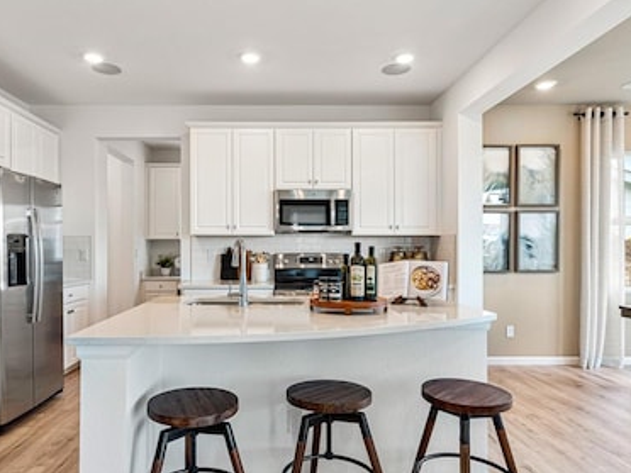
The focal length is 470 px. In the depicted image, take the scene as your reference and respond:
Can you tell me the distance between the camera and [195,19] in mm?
2834

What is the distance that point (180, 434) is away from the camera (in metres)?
1.65

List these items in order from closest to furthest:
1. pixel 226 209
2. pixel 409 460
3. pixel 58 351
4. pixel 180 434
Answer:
pixel 180 434
pixel 409 460
pixel 58 351
pixel 226 209

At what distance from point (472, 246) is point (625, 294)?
2.04m

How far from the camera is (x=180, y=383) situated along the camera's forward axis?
2214 millimetres

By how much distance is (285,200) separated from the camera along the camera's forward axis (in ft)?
14.3

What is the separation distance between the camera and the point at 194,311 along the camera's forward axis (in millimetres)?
2332

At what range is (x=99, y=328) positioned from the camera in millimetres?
1780

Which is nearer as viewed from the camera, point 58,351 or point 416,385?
point 416,385

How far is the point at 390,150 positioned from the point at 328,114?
764 millimetres

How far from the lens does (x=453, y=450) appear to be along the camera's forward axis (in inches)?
93.3

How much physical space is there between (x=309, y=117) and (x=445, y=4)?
2.11m

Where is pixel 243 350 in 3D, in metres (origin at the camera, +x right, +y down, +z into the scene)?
(-0.36, 0.56, 2.25)

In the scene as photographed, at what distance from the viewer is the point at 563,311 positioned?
494 cm

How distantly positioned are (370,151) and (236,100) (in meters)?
1.38

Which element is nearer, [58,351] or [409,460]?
[409,460]

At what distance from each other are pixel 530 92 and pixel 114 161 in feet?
14.6

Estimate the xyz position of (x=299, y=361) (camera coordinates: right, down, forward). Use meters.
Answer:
(-0.09, 0.62, 2.30)

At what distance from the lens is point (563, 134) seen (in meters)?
4.94

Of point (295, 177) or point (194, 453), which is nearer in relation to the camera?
point (194, 453)

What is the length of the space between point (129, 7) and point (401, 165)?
271 cm

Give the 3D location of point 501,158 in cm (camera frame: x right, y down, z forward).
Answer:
(185, -78, 488)

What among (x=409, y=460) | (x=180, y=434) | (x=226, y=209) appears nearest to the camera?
(x=180, y=434)
